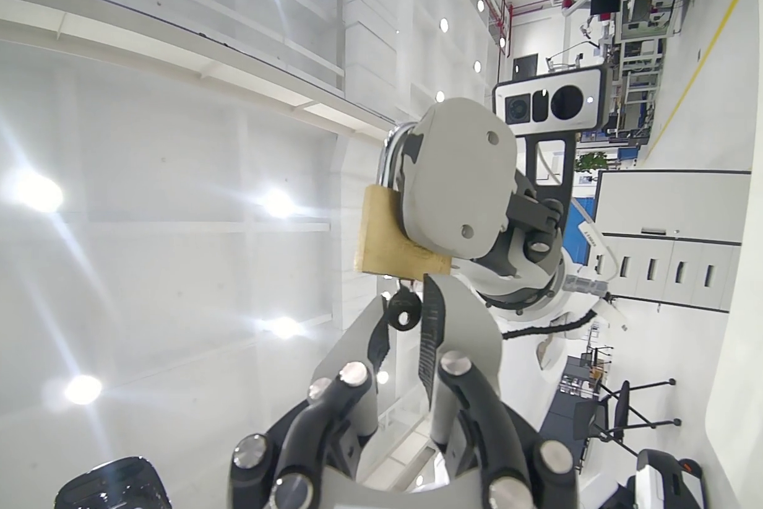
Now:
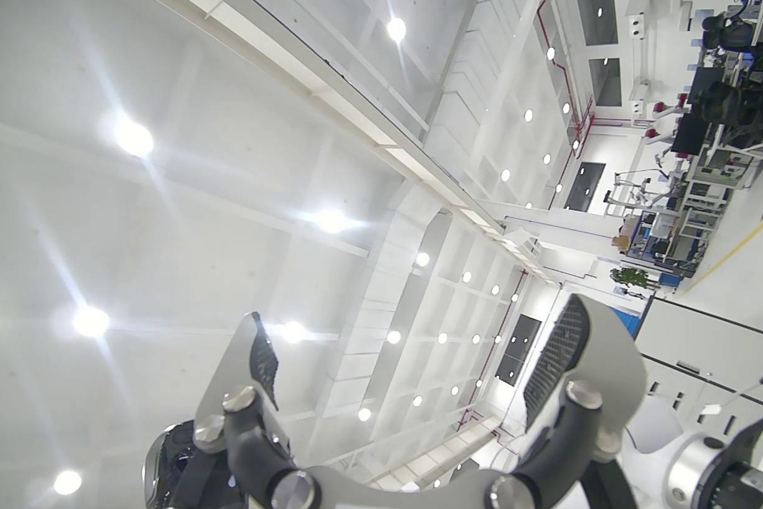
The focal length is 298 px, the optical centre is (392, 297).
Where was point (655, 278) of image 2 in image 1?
[614, 155]
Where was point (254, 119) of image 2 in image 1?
[153, 126]
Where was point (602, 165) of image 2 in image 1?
[535, 56]
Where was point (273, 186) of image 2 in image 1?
[202, 189]
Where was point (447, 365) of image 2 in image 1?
hidden
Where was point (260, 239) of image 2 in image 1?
[210, 248]
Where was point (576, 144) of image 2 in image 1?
[502, 42]
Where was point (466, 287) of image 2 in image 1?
hidden
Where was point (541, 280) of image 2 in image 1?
hidden
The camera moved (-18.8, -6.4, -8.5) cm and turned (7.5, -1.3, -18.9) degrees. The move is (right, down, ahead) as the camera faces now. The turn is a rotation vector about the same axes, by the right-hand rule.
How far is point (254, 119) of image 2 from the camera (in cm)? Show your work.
Match in image 1: (153, 126)
Lens distortion: too large to triangulate
Depth ≈ 299.7 cm
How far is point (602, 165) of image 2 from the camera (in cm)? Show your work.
Match in image 1: (535, 56)
Lens distortion: too large to triangulate
Depth ≈ 657.6 cm
